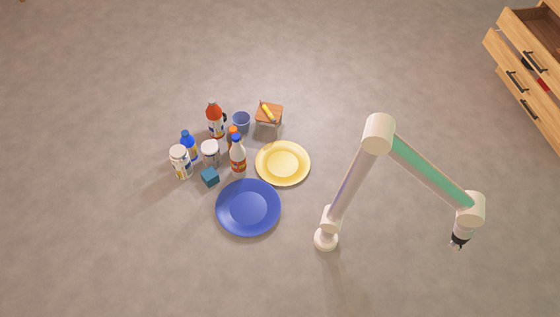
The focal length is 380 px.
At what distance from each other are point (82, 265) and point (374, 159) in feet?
3.435

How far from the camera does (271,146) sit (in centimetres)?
160.0

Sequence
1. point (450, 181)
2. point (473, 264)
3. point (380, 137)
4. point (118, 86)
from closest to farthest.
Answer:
point (380, 137), point (450, 181), point (473, 264), point (118, 86)

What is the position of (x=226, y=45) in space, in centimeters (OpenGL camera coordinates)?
(-27.6, 57.8, -197.3)

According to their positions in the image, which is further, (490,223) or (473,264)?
(490,223)

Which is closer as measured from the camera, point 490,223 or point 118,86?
point 490,223

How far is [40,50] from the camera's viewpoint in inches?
75.41

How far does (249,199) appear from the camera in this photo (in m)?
1.466

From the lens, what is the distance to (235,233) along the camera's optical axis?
1.368 m

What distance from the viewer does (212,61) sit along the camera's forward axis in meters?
1.903

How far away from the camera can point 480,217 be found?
0.932m

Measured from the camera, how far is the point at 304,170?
1.536m

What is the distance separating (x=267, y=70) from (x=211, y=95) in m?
0.304

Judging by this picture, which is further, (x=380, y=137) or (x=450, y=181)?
(x=450, y=181)

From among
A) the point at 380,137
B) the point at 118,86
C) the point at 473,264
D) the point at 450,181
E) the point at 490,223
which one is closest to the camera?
the point at 380,137

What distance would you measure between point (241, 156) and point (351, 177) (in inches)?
21.26

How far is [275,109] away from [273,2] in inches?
36.08

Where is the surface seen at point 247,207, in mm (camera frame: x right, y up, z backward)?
(-120, -185, -1445)

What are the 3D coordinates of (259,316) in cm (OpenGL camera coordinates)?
(-6.4, -50.4, -123.0)

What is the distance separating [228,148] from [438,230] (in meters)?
0.856

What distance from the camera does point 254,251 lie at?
1.352m

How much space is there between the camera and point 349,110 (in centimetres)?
174.2

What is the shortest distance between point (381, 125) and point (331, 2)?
1619 millimetres
